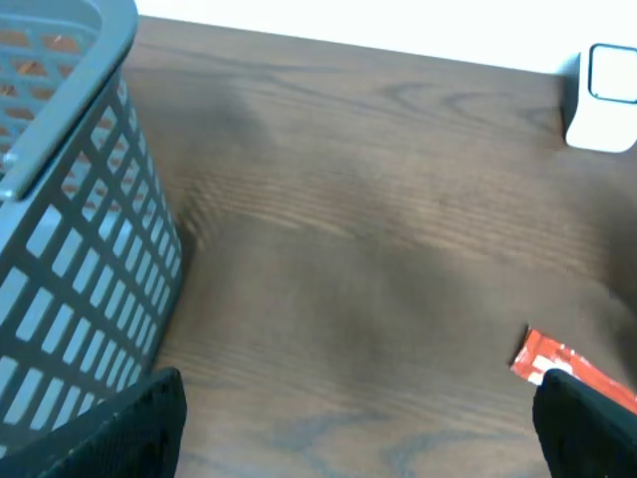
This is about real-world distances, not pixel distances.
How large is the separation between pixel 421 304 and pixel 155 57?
0.54 m

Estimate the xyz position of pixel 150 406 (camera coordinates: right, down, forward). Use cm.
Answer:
(-3.2, 3.2, 8.5)

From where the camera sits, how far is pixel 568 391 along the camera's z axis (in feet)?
0.25

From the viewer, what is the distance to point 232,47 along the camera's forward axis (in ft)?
2.21

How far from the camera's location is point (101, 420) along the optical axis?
73 mm

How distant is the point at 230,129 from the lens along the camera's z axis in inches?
22.96

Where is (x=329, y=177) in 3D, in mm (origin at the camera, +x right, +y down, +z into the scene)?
(15, -76, 535)

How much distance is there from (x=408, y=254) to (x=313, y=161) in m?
0.17

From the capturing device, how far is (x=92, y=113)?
0.23 m

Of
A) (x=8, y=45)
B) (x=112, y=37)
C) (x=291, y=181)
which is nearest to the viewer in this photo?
(x=112, y=37)

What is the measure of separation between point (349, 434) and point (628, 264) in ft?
1.18

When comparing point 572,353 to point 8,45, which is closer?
point 8,45

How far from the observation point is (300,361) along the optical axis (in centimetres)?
42.1

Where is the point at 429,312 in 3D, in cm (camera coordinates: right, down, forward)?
(11.6, 7.6, 43.9)

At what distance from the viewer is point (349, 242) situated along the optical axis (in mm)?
486

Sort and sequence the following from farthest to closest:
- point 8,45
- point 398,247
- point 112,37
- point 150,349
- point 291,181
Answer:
point 291,181, point 398,247, point 150,349, point 8,45, point 112,37

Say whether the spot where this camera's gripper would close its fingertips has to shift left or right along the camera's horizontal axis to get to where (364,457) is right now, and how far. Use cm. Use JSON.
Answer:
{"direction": "right", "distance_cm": 3.3}

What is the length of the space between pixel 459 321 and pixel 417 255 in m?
0.09

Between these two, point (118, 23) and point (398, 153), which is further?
point (398, 153)

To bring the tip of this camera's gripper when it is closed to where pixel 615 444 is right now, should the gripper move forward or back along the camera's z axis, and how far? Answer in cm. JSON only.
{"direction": "back", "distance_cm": 3.2}

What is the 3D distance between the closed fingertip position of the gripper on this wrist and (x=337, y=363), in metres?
0.34

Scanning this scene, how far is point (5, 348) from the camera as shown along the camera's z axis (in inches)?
8.49

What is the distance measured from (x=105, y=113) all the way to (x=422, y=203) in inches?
13.79

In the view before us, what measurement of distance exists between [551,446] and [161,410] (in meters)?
0.08

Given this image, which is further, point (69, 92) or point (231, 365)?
point (231, 365)

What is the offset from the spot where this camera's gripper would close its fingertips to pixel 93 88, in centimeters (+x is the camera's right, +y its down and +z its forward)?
(-11.7, -10.7, 12.5)

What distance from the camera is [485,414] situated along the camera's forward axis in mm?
385
